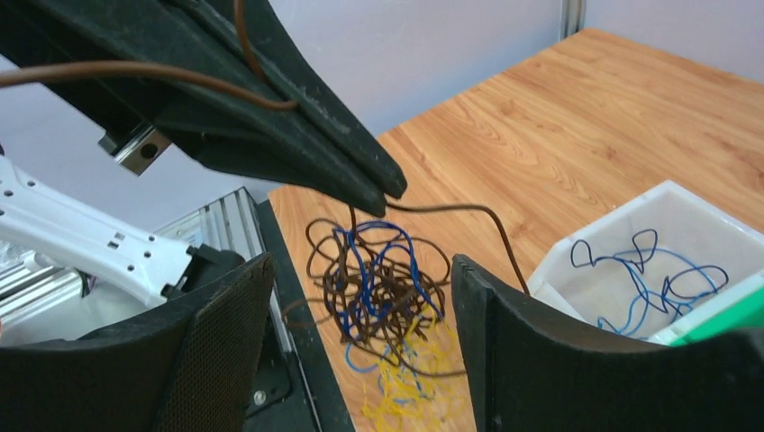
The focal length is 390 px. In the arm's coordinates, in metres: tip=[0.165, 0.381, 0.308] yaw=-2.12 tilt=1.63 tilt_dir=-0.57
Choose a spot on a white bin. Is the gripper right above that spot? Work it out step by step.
White bin: pixel (671, 226)
Spot straight below the gripper: (363, 264)
Error right in the image ≈ 0.257 m
Error up in the image ≈ 0.180 m
Image right, in the arm's axes = (cos(yaw), sin(yaw)) = (cos(-2.12), sin(-2.12)) = (-0.522, -0.853)
Image up, in the arm's axes = (-sin(yaw), cos(yaw)) = (0.853, -0.522)
Move = error right × image right + error up × image up = 0.257 × (-0.522, -0.853) + 0.180 × (0.853, -0.522) = (0.019, -0.313) m
Target = tip + move = (0.165, 0.381) + (0.019, -0.313) = (0.184, 0.068) m
Length of the move = √(0.019² + (-0.313)²) = 0.314 m
Lined up (within 0.02 m)? 0.314 ≥ 0.02, so no
